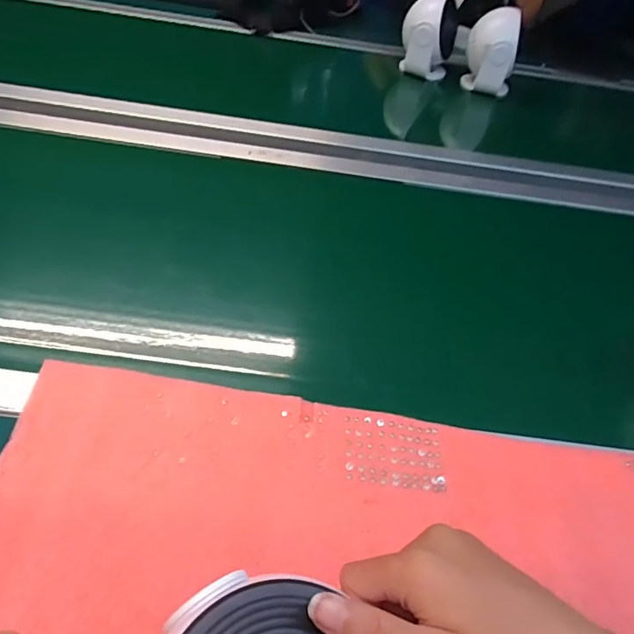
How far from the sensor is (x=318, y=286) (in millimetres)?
959

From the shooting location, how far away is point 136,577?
0.297m

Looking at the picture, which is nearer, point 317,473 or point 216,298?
point 317,473

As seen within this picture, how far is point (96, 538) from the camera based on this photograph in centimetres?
31.0

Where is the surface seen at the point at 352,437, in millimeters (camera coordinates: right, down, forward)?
(28, 98, 392)

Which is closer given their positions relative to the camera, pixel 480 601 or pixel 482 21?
pixel 480 601

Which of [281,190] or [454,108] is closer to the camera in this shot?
[281,190]

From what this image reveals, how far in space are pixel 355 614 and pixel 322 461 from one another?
0.186 m

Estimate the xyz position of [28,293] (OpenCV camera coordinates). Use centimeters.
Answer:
(-46.5, -3.7, 75.9)

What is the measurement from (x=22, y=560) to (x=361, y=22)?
1.306 m

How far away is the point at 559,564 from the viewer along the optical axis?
352 mm

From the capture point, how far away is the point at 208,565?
12.14 inches

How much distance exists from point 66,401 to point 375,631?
29.0 centimetres

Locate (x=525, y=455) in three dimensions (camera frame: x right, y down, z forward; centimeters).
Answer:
(17.1, 11.4, 40.6)

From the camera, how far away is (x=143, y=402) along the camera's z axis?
384 millimetres

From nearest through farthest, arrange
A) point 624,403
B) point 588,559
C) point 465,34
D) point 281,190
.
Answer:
point 588,559
point 624,403
point 281,190
point 465,34

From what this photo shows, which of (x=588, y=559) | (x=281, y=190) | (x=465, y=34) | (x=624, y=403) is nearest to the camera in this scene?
(x=588, y=559)

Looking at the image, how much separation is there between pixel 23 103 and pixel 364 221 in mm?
576

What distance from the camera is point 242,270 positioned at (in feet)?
3.178

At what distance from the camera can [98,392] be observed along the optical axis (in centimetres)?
38.0

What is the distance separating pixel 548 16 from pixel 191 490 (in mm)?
1474

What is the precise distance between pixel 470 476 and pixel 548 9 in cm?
136.0

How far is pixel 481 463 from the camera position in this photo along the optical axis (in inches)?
15.41
